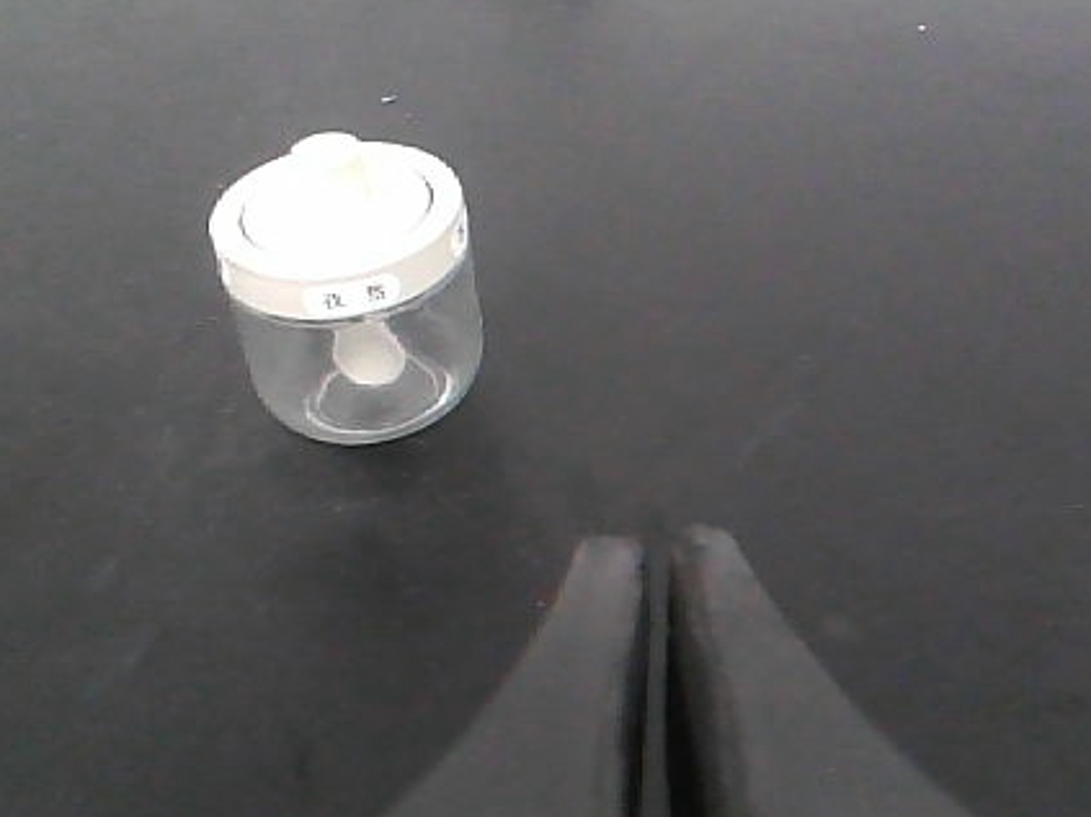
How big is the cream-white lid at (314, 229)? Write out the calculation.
Physical size ≈ 7.8 cm
Opposite edges: (215, 250), (463, 200)
Size in the image = sqrt((463 - 215)^2 + (250 - 200)^2) = 253 px
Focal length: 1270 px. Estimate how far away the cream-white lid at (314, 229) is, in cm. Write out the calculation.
Depth = focal length * physical size / size in the image = 1270 * 7.8 / 253 = 39.2 cm
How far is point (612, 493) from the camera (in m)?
0.424
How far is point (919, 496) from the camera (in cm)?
42.0
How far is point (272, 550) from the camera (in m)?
0.407
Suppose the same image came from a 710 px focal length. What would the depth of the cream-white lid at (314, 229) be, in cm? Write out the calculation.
Depth = focal length * physical size / size in the image = 710 * 7.8 / 253 = 21.9 cm
